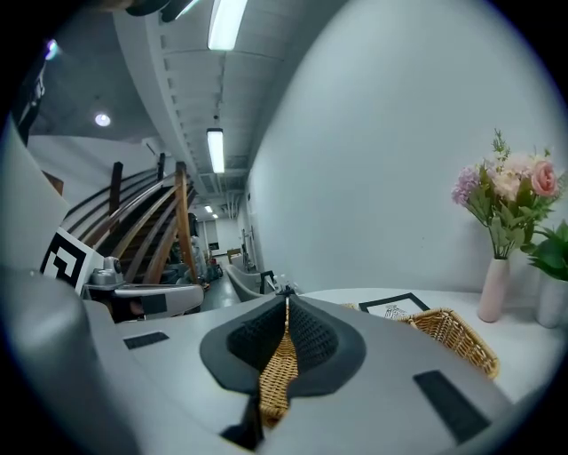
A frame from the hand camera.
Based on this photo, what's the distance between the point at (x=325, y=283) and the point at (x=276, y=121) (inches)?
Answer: About 59.8 inches.
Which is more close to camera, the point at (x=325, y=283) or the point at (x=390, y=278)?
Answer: The point at (x=390, y=278).
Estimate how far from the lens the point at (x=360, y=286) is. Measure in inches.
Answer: About 22.0 inches.
